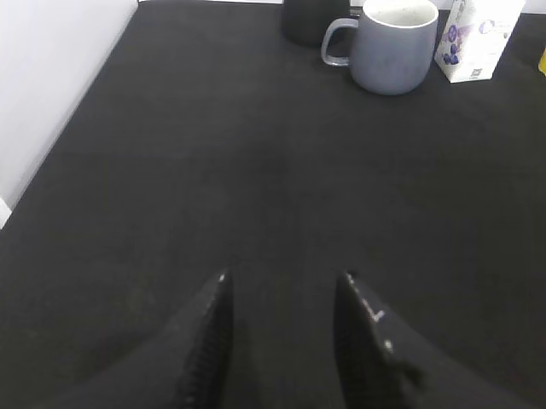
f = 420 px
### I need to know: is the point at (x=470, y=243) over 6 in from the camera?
Yep.

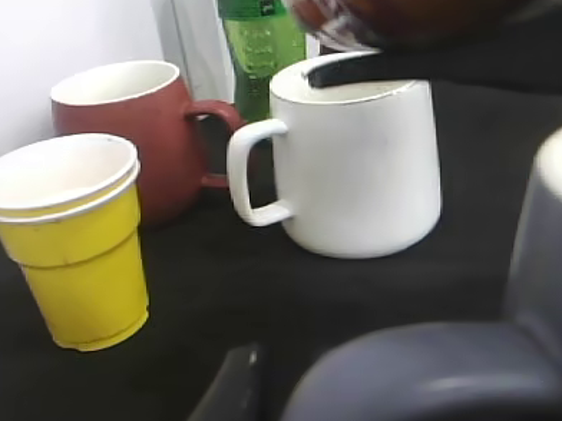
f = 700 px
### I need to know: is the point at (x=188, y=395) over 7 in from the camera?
Yep.

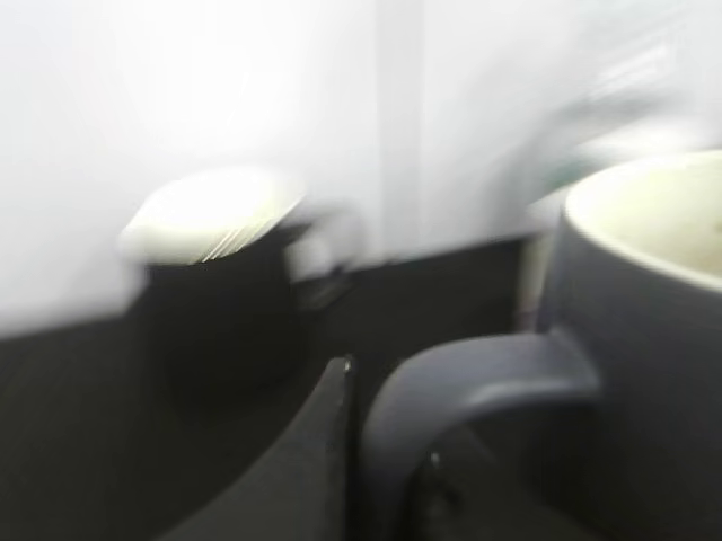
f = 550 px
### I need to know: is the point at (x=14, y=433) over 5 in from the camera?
Yep.

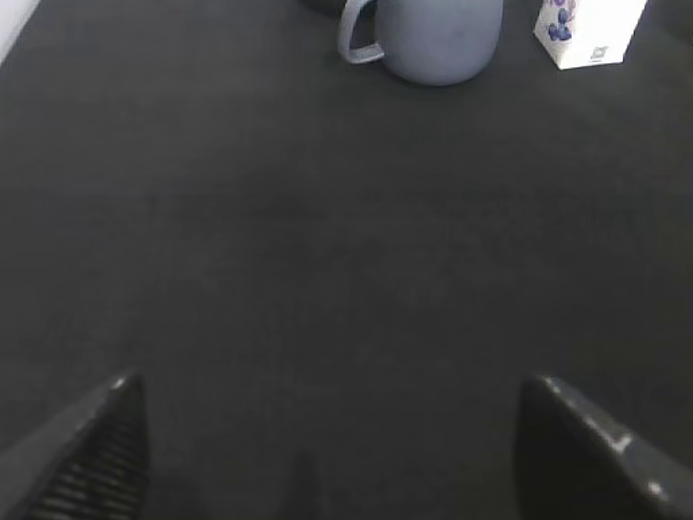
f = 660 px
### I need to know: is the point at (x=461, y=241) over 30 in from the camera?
Nope.

